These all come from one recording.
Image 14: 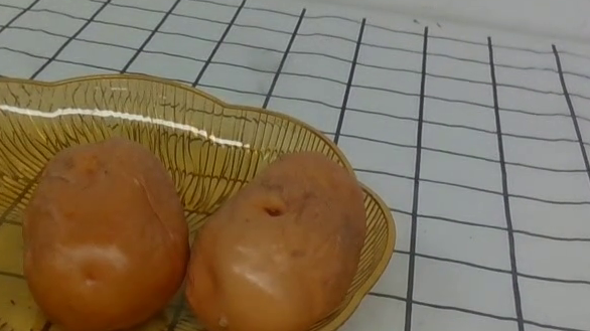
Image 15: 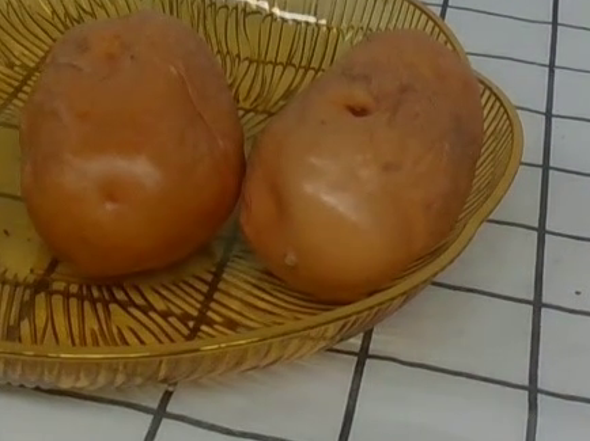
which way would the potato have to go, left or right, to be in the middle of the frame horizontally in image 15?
Right

